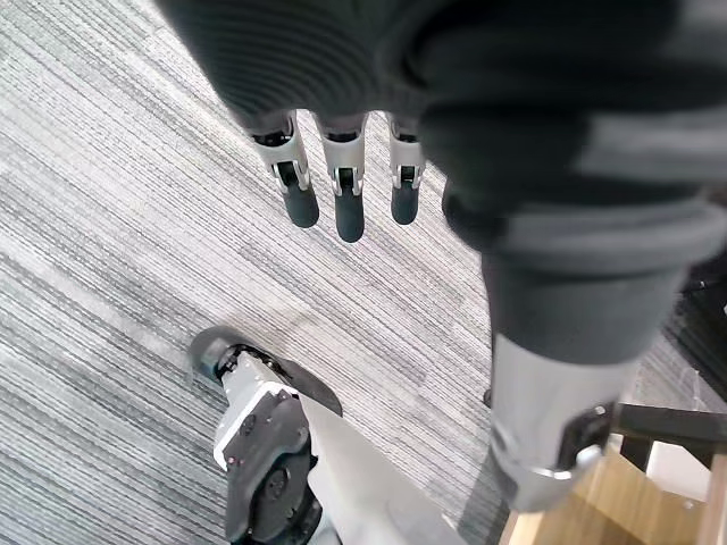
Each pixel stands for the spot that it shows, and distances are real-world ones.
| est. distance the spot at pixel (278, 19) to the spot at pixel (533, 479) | 0.106 m |
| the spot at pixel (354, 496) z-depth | 0.107 m |
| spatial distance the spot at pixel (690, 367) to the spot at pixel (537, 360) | 0.833 m |
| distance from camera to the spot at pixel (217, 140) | 0.431 m |
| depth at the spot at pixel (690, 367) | 0.647 m |
